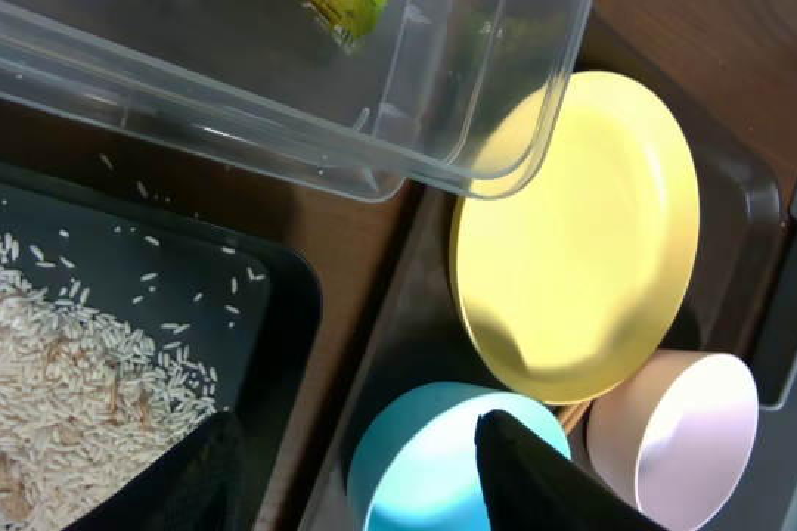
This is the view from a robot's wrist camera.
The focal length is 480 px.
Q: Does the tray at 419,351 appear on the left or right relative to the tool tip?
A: right
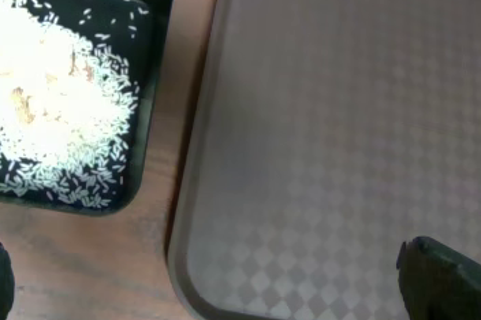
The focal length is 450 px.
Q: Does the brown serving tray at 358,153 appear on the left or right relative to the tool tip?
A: right
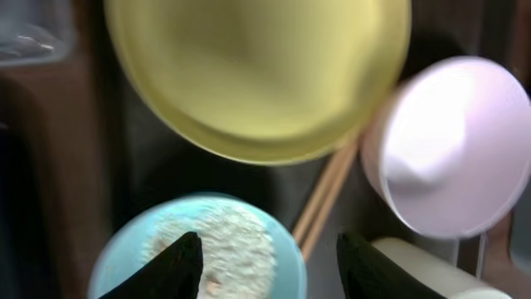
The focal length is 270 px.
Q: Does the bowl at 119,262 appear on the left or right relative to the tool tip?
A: left
